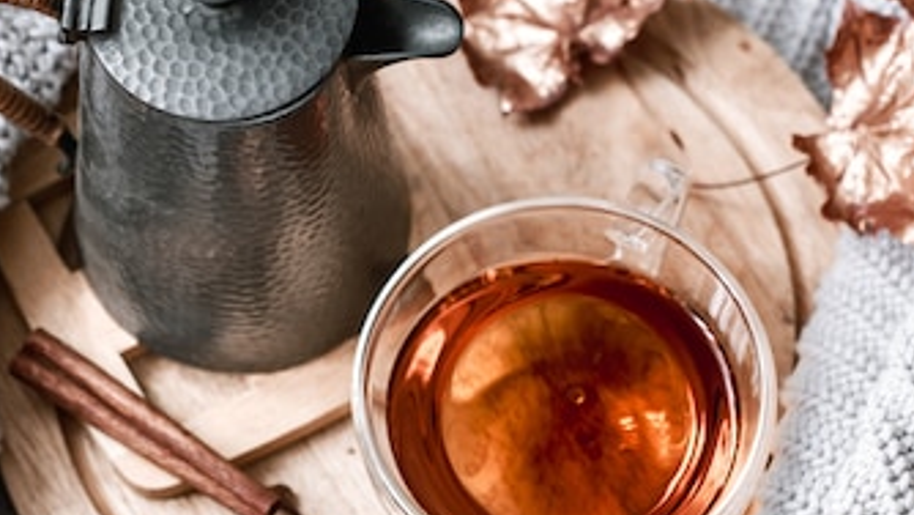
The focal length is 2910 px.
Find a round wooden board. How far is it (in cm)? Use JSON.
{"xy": [310, 428], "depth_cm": 74.5}
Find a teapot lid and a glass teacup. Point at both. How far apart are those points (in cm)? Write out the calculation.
Teapot lid: at (225, 1), depth ~ 63.8 cm
Glass teacup: at (565, 398), depth ~ 73.7 cm
Difference across the image ~ 12.4 cm
Depth difference = 73.7 - 63.8 = 9.9 cm
Straight-line distance = sqrt(difference across the image**2 + depth difference**2) = sqrt(12.4**2 + 9.9**2) = 15.9 cm
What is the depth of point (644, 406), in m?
0.738
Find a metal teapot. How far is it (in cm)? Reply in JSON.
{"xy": [214, 113], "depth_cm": 64.5}
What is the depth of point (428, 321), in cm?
74.4
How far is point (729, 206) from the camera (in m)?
0.760
